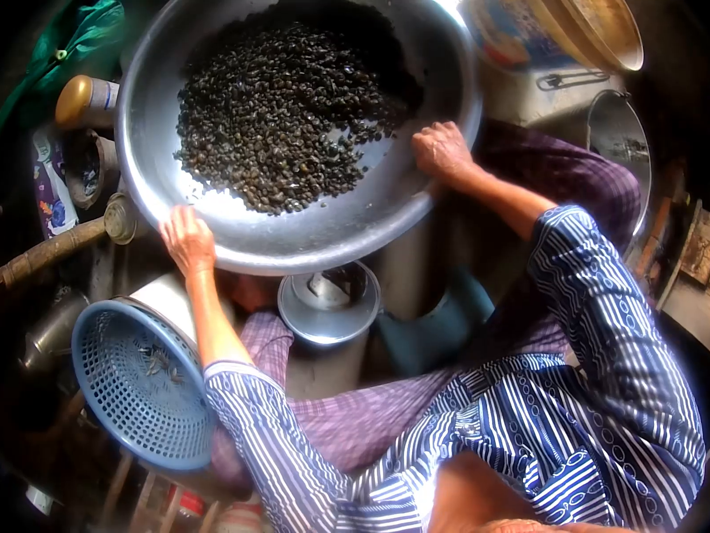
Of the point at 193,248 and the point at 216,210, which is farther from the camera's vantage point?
the point at 216,210

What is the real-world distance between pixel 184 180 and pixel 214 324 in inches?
13.36

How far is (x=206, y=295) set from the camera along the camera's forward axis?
0.359m

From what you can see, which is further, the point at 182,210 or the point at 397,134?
the point at 397,134

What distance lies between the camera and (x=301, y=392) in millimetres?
797

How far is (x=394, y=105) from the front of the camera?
495 mm

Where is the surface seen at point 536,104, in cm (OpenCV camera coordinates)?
(48.5, -44.7, 51.7)

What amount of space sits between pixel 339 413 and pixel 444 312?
29.7 cm

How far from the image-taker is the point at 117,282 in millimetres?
577

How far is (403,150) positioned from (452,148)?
0.179m

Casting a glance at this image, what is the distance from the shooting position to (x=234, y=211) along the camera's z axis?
0.520 m

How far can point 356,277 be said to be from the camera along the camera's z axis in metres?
0.643

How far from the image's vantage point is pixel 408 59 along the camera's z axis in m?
0.435

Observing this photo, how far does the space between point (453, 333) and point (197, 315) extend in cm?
44.6

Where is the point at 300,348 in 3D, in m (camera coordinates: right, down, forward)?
(-0.150, 0.225, 0.720)

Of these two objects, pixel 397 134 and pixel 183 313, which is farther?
pixel 397 134

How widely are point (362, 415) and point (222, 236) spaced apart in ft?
1.257

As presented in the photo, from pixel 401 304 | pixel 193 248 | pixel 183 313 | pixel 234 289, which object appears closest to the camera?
pixel 193 248

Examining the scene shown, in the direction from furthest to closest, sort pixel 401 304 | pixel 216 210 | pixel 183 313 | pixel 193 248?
pixel 401 304 → pixel 216 210 → pixel 183 313 → pixel 193 248

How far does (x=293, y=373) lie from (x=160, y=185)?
62.4 cm

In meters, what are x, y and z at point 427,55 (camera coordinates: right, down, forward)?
(0.144, -0.435, 0.419)

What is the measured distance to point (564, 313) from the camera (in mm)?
213

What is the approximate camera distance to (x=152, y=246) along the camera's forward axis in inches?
21.85
